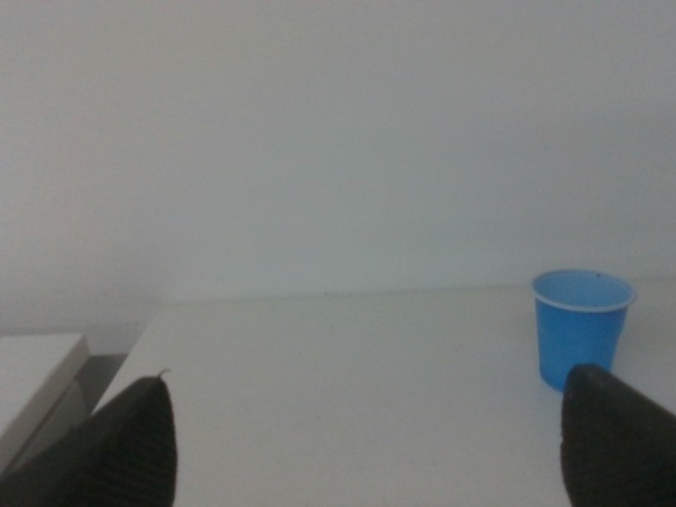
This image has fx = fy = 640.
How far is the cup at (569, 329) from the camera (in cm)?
43.7
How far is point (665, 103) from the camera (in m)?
0.585
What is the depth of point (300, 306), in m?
0.633
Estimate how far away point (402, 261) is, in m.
0.647
